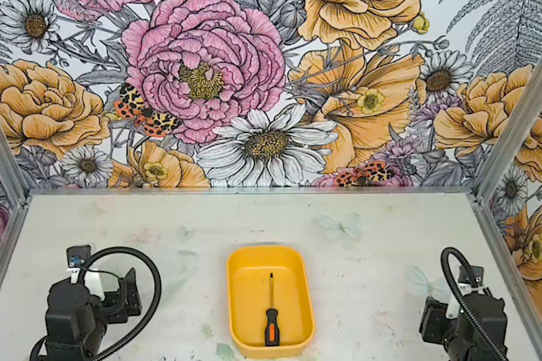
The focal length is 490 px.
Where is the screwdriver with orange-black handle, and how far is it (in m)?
(272, 338), 0.941 m
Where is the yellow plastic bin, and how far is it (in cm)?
(250, 265), 109.1 cm
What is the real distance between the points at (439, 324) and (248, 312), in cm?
36.5
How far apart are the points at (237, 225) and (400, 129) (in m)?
0.444
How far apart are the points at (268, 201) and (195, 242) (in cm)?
22.3
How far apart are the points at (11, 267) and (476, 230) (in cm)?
109.5
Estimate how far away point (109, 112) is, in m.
1.102
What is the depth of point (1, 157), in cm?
116.4
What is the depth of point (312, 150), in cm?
119.0
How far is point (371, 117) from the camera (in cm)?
110.8
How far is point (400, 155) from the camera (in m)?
1.203
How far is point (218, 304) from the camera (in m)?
1.034
